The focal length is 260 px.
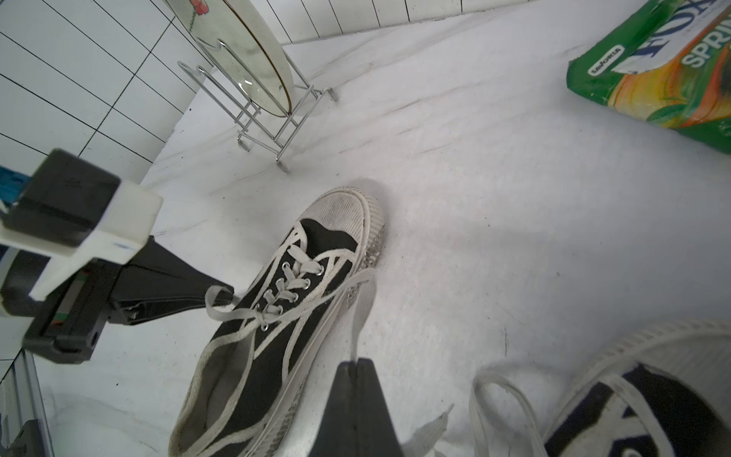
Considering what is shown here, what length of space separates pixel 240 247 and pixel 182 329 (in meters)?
0.121

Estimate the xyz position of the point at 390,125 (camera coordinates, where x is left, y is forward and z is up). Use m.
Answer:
(-0.042, 0.304, 0.115)

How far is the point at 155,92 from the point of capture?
581mm

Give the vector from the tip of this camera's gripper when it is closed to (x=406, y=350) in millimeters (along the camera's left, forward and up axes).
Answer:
(-40, 111, -41)

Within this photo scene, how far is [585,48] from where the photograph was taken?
0.775 ft

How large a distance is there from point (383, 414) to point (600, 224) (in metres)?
0.208

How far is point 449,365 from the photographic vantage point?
18.9 cm

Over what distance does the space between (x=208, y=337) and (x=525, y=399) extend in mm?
317

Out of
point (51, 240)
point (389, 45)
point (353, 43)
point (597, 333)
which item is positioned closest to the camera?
point (51, 240)

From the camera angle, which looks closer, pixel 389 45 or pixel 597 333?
pixel 597 333

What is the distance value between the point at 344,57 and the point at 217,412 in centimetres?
44.2

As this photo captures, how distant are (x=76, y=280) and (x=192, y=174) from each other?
359mm

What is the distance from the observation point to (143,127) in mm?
578

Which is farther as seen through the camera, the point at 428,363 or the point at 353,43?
the point at 353,43

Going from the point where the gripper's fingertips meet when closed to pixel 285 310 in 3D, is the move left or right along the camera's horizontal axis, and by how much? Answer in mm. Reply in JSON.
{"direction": "left", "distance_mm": 56}

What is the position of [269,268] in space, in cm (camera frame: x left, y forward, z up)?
(7.7, 22.8, -3.3)

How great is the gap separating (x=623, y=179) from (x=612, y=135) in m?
0.038

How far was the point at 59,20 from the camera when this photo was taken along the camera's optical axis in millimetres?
452

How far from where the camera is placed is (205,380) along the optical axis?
7.61 inches

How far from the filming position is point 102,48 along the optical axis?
50.2 cm

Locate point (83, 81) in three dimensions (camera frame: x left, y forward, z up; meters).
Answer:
(0.524, 0.491, 0.264)

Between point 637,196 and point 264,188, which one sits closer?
point 637,196

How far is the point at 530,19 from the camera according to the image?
27.6 cm

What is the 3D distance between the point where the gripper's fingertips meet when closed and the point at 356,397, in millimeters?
21

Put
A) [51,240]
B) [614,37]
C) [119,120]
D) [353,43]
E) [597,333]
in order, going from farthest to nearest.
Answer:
[119,120] → [353,43] → [614,37] → [597,333] → [51,240]

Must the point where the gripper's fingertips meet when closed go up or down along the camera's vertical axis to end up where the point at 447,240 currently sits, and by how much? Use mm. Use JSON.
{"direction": "up", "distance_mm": 41}

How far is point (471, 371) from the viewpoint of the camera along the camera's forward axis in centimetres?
18.2
